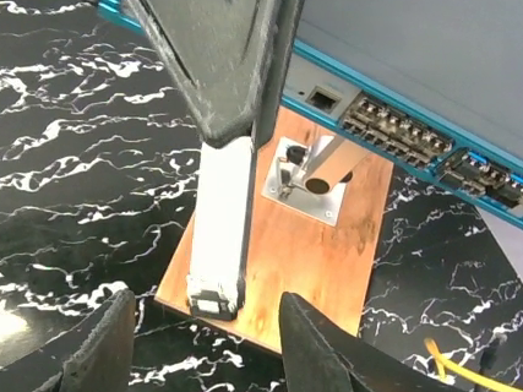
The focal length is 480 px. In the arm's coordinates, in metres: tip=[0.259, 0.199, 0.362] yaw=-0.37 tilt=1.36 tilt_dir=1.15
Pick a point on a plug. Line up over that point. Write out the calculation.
Plug: pixel (219, 231)
Going straight down, the gripper lands at: (206, 303)
Error right in the picture ≈ -0.004 m
Error up in the picture ≈ 0.008 m
Picture right, in the arm's axes = (cos(yaw), sin(yaw)) = (cos(-0.37), sin(-0.37)) = (0.932, -0.362)
Picture up, in the arm's axes = (-sin(yaw), cos(yaw)) = (0.362, 0.932)
Move = error right × picture right + error up × picture up = -0.004 × (0.932, -0.362) + 0.008 × (0.362, 0.932) = (-0.001, 0.009) m
Goal = tip + move = (0.259, 0.199) + (-0.001, 0.009) = (0.258, 0.208) m
Length of the move = √((-0.001)² + 0.009²) = 0.009 m
Lined up to begin with (within 0.02 m)? 0.009 < 0.02, so yes
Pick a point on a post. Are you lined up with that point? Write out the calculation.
Post: pixel (311, 176)
Going straight down, the gripper lands at: (206, 303)
Error right in the picture ≈ 0.179 m
Error up in the picture ≈ 0.257 m
Picture right, in the arm's axes = (cos(yaw), sin(yaw)) = (cos(-0.37), sin(-0.37)) = (0.932, -0.362)
Picture up, in the arm's axes = (-sin(yaw), cos(yaw)) = (0.362, 0.932)
Move = error right × picture right + error up × picture up = 0.179 × (0.932, -0.362) + 0.257 × (0.362, 0.932) = (0.260, 0.175) m
Goal = tip + move = (0.259, 0.199) + (0.260, 0.175) = (0.519, 0.374) m
Length of the move = √(0.260² + 0.175²) = 0.313 m
Lined up (within 0.02 m)? 0.313 ≥ 0.02, so no
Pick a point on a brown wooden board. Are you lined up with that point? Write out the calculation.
Brown wooden board: pixel (317, 261)
Going straight down, the gripper lands at: (206, 303)
Error right in the picture ≈ 0.210 m
Error up in the picture ≈ 0.189 m
Picture right, in the arm's axes = (cos(yaw), sin(yaw)) = (cos(-0.37), sin(-0.37)) = (0.932, -0.362)
Picture up, in the arm's axes = (-sin(yaw), cos(yaw)) = (0.362, 0.932)
Move = error right × picture right + error up × picture up = 0.210 × (0.932, -0.362) + 0.189 × (0.362, 0.932) = (0.264, 0.100) m
Goal = tip + move = (0.259, 0.199) + (0.264, 0.100) = (0.523, 0.299) m
Length of the move = √(0.264² + 0.100²) = 0.282 m
Lined up (within 0.02 m)? 0.282 ≥ 0.02, so no
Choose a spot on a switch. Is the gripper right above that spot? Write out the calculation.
Switch: pixel (452, 28)
Going straight down, the gripper lands at: (206, 303)
Error right in the picture ≈ 0.162 m
Error up in the picture ≈ 0.202 m
Picture right, in the arm's axes = (cos(yaw), sin(yaw)) = (cos(-0.37), sin(-0.37)) = (0.932, -0.362)
Picture up, in the arm's axes = (-sin(yaw), cos(yaw)) = (0.362, 0.932)
Move = error right × picture right + error up × picture up = 0.162 × (0.932, -0.362) + 0.202 × (0.362, 0.932) = (0.224, 0.130) m
Goal = tip + move = (0.259, 0.199) + (0.224, 0.130) = (0.483, 0.329) m
Length of the move = √(0.224² + 0.130²) = 0.259 m
Lined up (within 0.02 m)? 0.259 ≥ 0.02, so no
